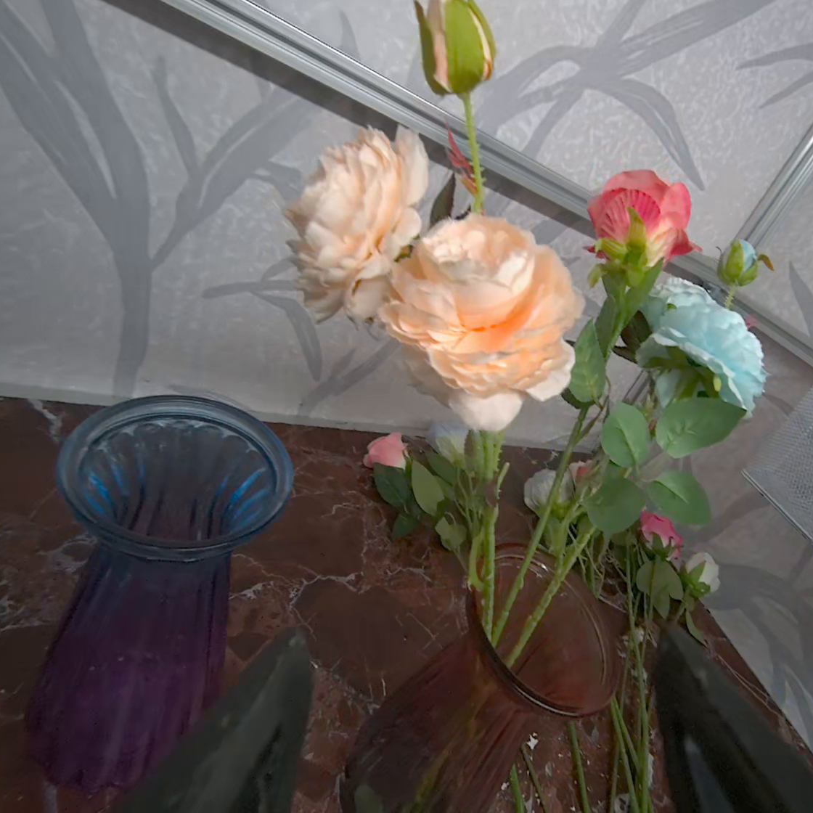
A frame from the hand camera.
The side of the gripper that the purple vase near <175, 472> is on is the left.
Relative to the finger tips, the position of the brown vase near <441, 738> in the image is lower.
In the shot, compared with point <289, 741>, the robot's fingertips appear higher.
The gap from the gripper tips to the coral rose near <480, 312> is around 0.096 meters.
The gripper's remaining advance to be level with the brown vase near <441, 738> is 0.108 meters.
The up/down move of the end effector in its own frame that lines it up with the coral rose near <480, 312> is 0.032 meters up.
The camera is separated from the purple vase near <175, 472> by 0.278 meters.
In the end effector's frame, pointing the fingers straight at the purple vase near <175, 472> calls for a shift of 0.174 meters to the left and 0.084 meters down.
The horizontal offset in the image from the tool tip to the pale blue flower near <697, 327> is 0.130 meters to the right.
